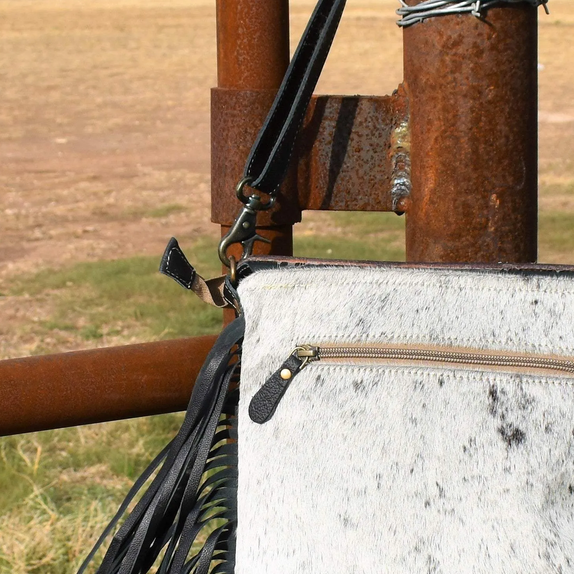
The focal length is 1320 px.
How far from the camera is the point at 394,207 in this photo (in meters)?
1.21

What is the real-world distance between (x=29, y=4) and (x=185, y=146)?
184 ft

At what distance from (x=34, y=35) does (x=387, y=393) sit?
37.4m

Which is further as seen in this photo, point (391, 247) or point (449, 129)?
point (391, 247)

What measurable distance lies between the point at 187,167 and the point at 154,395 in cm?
1179

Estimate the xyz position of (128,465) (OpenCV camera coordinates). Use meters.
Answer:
(-0.51, 0.58, 4.33)

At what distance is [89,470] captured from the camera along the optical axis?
14.3ft

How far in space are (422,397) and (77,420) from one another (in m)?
0.31

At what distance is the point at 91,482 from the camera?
4.24m

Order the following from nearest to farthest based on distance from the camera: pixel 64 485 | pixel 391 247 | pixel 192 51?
1. pixel 64 485
2. pixel 391 247
3. pixel 192 51

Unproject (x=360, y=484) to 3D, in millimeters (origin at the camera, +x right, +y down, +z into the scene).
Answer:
(61, 164, 1090)

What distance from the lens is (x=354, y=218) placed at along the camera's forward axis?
9.68 metres

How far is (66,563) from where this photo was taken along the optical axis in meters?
3.45

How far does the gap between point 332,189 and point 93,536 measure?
8.32 ft

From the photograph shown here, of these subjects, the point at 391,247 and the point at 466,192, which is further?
the point at 391,247

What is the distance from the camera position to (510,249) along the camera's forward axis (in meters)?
1.19

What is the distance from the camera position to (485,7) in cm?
113

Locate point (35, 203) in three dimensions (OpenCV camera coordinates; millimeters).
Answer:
(-1976, -653, 10772)

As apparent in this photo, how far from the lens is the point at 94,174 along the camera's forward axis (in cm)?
1246

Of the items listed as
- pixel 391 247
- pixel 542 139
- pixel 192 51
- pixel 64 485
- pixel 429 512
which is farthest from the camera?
pixel 192 51

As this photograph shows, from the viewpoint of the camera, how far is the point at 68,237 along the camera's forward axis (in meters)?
9.13

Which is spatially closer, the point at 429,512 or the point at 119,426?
the point at 429,512

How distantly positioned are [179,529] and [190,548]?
0.02 metres
